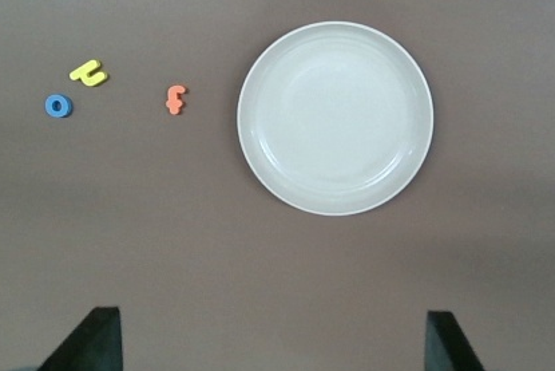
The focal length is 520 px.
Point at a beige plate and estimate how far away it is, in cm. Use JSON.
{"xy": [336, 118], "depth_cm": 54.3}
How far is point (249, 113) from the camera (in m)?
0.53
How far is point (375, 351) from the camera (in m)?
0.59
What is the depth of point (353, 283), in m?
0.58
